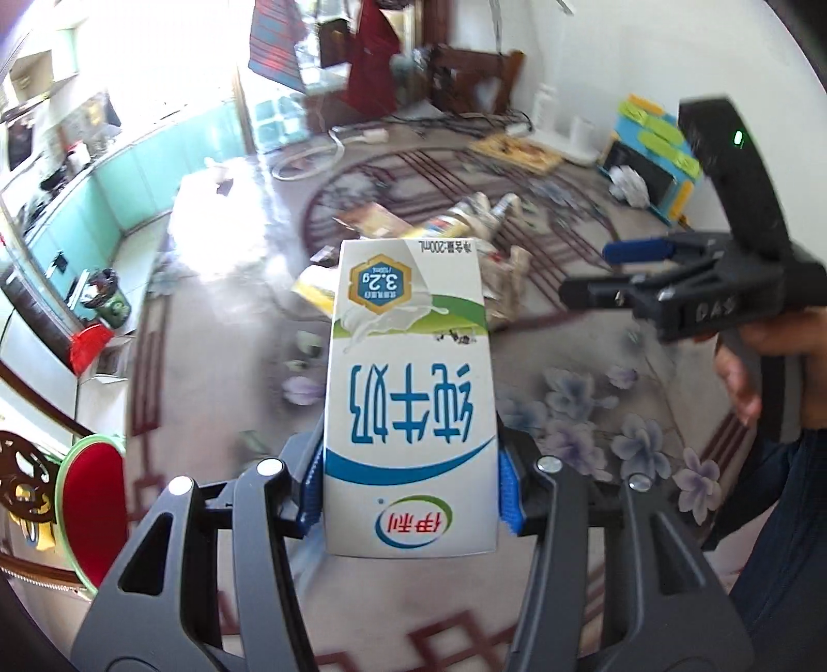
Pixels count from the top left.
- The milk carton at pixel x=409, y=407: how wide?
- 50 millimetres.
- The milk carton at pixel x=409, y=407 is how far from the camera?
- 91 millimetres.
